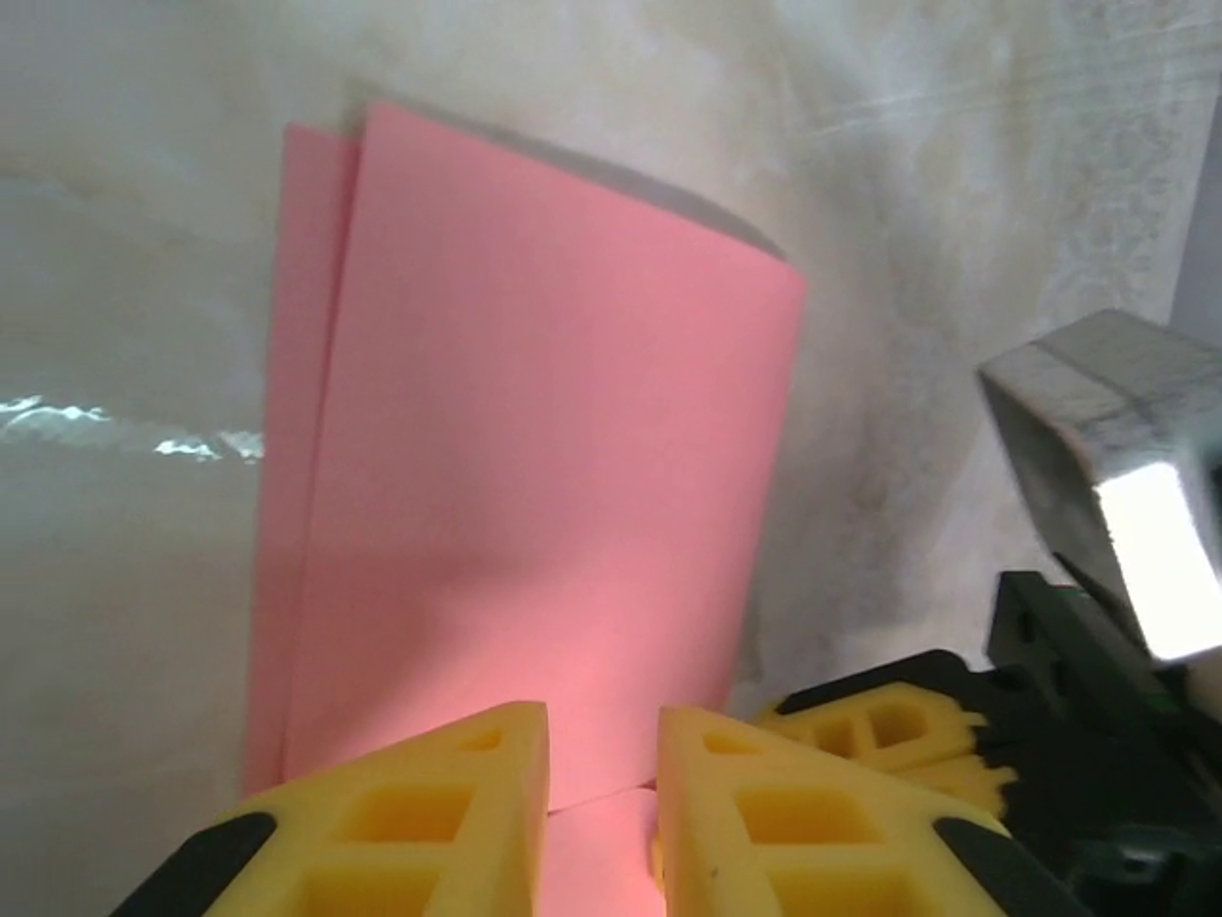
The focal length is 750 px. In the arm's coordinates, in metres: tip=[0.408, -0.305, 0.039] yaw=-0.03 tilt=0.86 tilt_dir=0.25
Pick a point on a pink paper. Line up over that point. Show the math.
Pink paper: at (554, 409)
Going straight down, the gripper lands at: (483, 674)
Offset right in the image ≈ 0.014 m
Offset up in the image ≈ 0.037 m
Image right, in the arm's axes = (cos(yaw), sin(yaw)) = (cos(-0.03), sin(-0.03)) = (1.000, -0.030)
Image up, in the arm's axes = (-sin(yaw), cos(yaw)) = (0.030, 1.000)
Move = offset right * image right + offset up * image up = 0.014 * (1.000, -0.030) + 0.037 * (0.030, 1.000) = (0.015, 0.037) m
Target = tip + move = (0.408, -0.305) + (0.015, 0.037) = (0.423, -0.268) m
Length of the move = sqrt(0.015^2 + 0.037^2) = 0.040 m
Lined up to begin with (within 0.02 m)? 0.040 >= 0.02, so no
